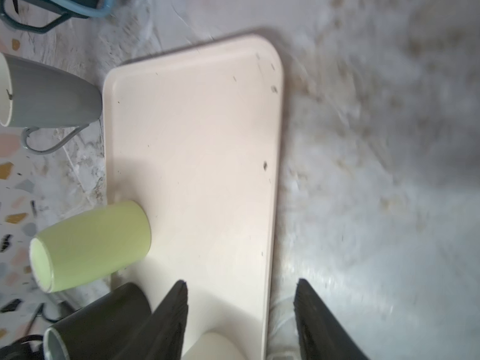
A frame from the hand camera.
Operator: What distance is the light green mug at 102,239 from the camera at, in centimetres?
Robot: That's 24.0 cm.
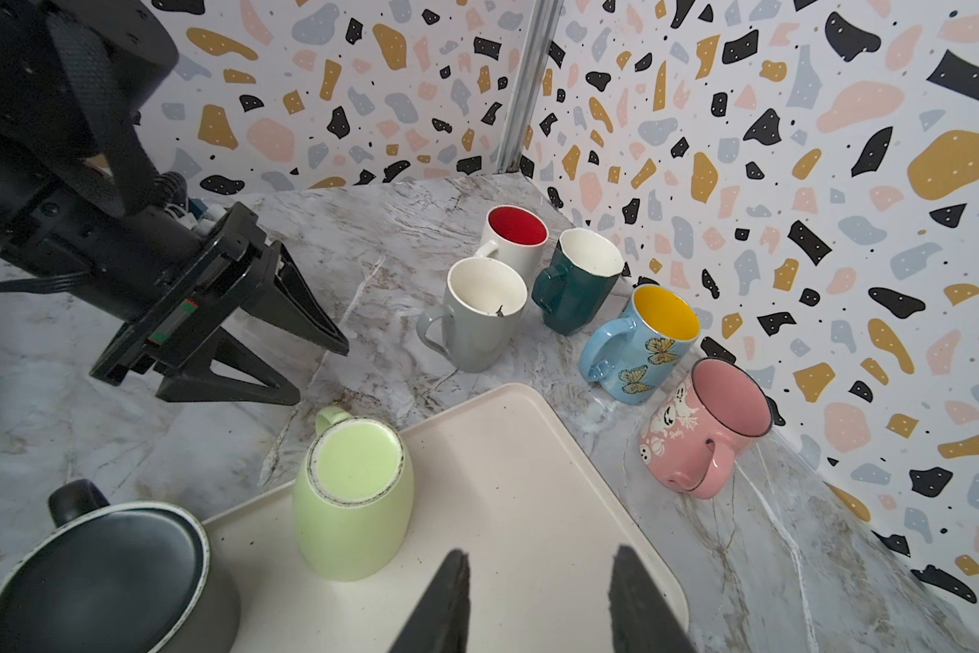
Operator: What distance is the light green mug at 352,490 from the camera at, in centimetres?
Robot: That's 25.4 cm.
